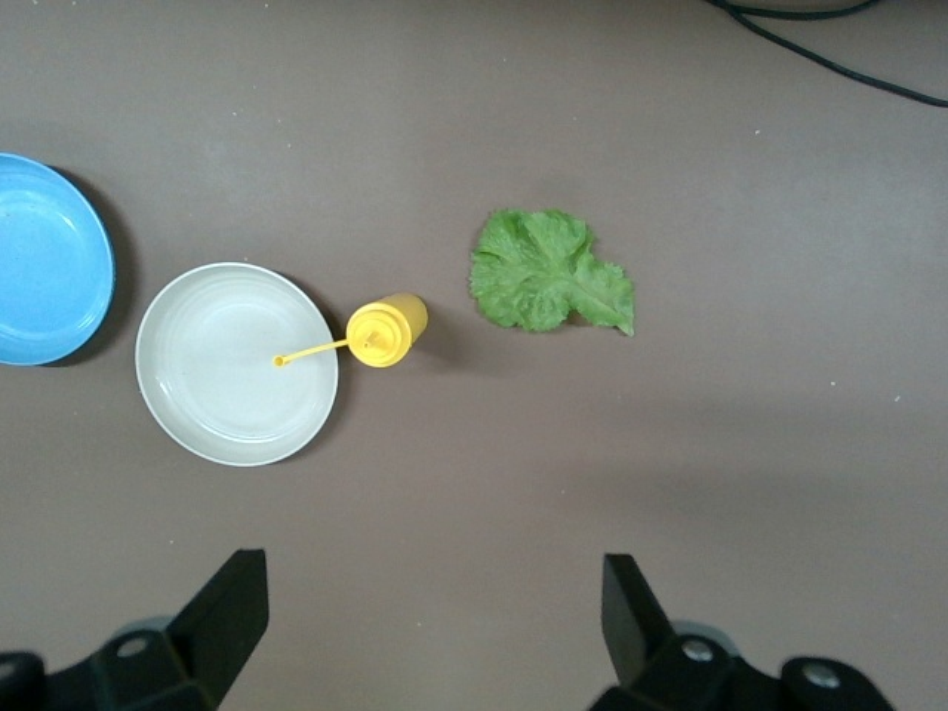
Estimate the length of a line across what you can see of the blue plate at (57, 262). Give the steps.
Physical size ≈ 17.4 cm
Opposite edges: (57, 174), (57, 359)
Size in pixels = 359 − 174 = 185 px
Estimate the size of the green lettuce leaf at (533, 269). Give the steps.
Physical size ≈ 14.3 cm
Opposite edges: (472, 267), (624, 274)
Size in pixels = √((624 − 472)² + (274 − 267)²) = 152 px
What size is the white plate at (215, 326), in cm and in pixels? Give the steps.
Physical size ≈ 19.6 cm
Opposite edges: (162, 290), (310, 438)
Size in pixels = √((310 − 162)² + (438 − 290)²) = 209 px
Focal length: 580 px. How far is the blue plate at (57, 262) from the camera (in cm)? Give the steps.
Distance from the camera = focal length × physical size ÷ size in pixels = 580 × 17.4 ÷ 185 = 54.6 cm
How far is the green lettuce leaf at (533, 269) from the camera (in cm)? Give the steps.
Distance from the camera = focal length × physical size ÷ size in pixels = 580 × 14.3 ÷ 152 = 54.6 cm
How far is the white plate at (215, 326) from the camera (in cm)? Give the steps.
Distance from the camera = focal length × physical size ÷ size in pixels = 580 × 19.6 ÷ 209 = 54.4 cm
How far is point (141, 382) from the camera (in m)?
0.548
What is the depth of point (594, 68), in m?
0.514
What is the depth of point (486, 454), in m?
0.577
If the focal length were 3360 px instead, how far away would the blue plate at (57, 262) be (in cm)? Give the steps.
Distance from the camera = focal length × physical size ÷ size in pixels = 3360 × 17.4 ÷ 185 = 316.0 cm
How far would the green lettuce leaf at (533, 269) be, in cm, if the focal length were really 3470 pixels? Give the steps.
Distance from the camera = focal length × physical size ÷ size in pixels = 3470 × 14.3 ÷ 152 = 326.5 cm
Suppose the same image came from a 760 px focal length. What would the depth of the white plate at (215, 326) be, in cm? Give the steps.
Distance from the camera = focal length × physical size ÷ size in pixels = 760 × 19.6 ÷ 209 = 71.3 cm
